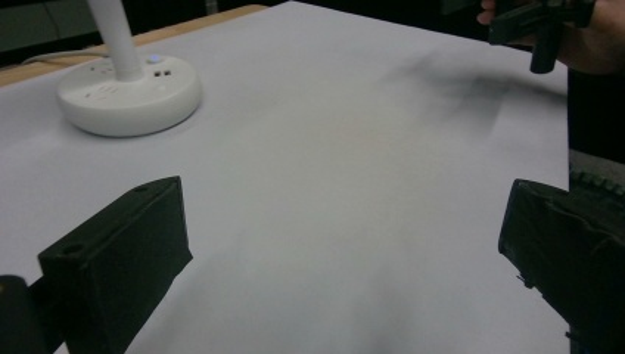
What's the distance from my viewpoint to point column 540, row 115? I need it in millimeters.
341 mm

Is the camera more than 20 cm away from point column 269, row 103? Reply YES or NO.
YES

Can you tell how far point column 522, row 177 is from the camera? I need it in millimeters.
263 mm

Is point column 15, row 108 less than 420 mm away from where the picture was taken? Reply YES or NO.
YES

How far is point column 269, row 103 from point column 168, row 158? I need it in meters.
0.119 m

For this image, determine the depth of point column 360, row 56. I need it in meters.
0.441 m

